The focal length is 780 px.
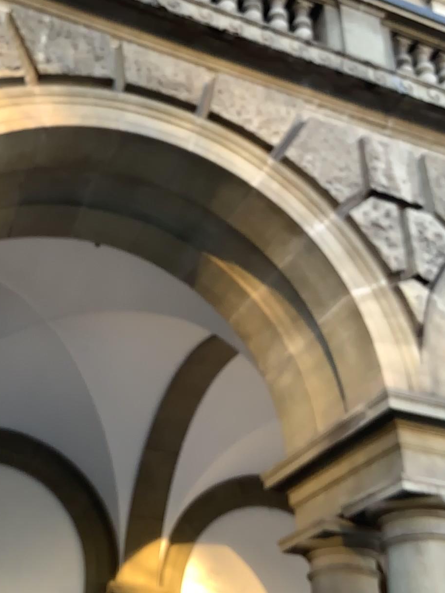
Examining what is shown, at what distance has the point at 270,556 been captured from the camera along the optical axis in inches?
179

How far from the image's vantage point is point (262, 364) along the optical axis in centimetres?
499

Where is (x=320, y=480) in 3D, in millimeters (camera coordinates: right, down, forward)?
(536, 1004, 4327)

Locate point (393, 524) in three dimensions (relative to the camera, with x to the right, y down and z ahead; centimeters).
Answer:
(78, 104, 366)

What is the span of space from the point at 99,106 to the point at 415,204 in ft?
6.39

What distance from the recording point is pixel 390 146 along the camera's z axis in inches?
192

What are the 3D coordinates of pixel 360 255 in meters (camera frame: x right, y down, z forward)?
(0.76, -0.23, 4.33)

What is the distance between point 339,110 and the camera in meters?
4.92

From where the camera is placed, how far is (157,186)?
4502mm

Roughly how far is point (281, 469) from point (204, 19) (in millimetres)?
2684

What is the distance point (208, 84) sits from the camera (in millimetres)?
4461

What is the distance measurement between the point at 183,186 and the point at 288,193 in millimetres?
604

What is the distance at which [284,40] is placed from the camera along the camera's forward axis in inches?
187

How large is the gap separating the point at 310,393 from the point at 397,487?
3.25ft

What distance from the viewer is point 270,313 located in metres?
4.79

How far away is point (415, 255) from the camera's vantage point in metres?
4.48
